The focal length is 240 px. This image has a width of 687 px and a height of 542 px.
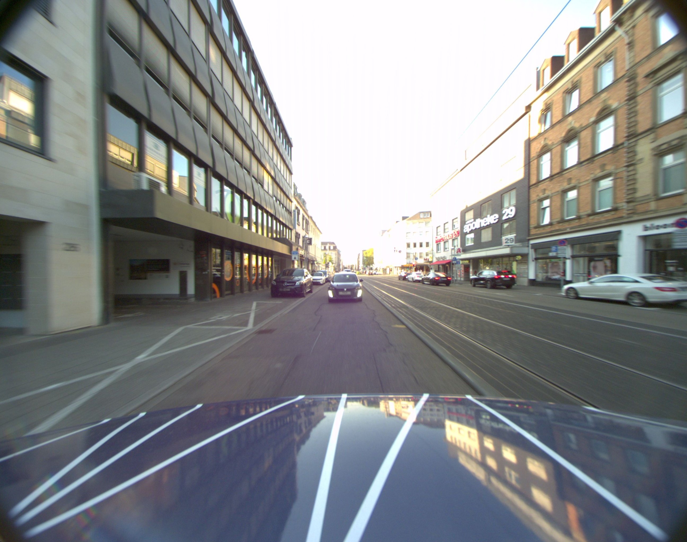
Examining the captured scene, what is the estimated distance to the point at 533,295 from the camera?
1604 cm

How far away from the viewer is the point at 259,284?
724 inches

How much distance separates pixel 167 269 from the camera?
459 inches

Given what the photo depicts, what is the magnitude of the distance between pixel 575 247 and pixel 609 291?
328 inches

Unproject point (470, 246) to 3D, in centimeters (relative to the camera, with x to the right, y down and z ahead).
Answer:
(1675, -360, 3216)

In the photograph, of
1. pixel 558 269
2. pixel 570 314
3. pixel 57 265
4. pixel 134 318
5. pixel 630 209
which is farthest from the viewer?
pixel 558 269

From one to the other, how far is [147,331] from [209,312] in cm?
269

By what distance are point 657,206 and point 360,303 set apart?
1632 cm

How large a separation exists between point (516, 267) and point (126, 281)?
34673mm

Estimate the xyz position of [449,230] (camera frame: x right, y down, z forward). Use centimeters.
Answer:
(1685, -689, 3885)

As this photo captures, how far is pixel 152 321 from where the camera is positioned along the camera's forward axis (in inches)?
312

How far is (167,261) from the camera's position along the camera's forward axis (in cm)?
1172

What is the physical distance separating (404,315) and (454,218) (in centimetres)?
3362

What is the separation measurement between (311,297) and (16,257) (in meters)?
11.4

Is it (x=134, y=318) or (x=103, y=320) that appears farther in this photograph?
(x=134, y=318)

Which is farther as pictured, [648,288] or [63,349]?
[648,288]

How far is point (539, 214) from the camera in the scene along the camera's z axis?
20596 millimetres

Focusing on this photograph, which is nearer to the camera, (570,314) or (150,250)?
(570,314)

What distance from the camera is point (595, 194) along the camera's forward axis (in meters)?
16.0

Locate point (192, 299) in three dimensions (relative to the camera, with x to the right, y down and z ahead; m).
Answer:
(-7.44, 1.24, 11.75)

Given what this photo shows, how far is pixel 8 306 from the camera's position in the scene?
5963mm

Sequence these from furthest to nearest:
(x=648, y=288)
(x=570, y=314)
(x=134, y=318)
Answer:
(x=648, y=288) > (x=570, y=314) > (x=134, y=318)

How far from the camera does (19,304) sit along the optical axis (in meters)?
5.95
